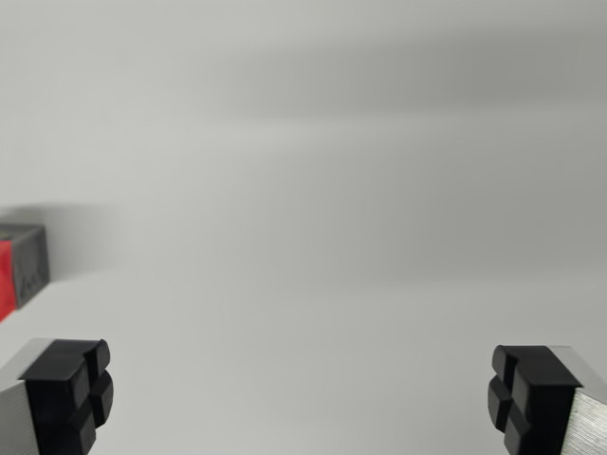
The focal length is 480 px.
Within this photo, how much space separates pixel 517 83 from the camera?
1.264 ft

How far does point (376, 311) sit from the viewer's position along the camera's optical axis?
434mm

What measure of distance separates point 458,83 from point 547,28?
7.8 cm

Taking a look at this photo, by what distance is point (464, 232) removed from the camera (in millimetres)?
417

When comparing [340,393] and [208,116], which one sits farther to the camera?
[340,393]

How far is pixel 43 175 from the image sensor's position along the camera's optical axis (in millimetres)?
392

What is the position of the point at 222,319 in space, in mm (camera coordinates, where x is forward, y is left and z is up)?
(431, 80, -82)

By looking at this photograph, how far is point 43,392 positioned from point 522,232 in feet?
1.32

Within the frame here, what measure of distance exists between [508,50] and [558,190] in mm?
124

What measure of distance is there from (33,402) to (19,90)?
361 millimetres

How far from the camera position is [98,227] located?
405 millimetres

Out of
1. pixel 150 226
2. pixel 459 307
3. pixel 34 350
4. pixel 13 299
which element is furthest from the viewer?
pixel 459 307

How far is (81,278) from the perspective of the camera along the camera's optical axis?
41.6 centimetres

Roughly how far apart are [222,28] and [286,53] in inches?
2.03

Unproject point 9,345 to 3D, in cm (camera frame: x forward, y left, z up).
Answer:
(43.1, 26.9, -10.4)

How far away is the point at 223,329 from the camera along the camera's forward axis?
434 mm

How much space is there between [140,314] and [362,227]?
0.21 meters

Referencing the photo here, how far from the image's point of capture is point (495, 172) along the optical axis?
0.40 m

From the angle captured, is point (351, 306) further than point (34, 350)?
Yes

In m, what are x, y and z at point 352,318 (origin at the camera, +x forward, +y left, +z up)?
(0.435, -0.037, -0.082)

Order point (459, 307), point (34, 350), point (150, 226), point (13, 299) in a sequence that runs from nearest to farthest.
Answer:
point (34, 350) → point (13, 299) → point (150, 226) → point (459, 307)

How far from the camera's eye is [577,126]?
0.40 metres

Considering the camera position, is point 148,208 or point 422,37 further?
point 148,208
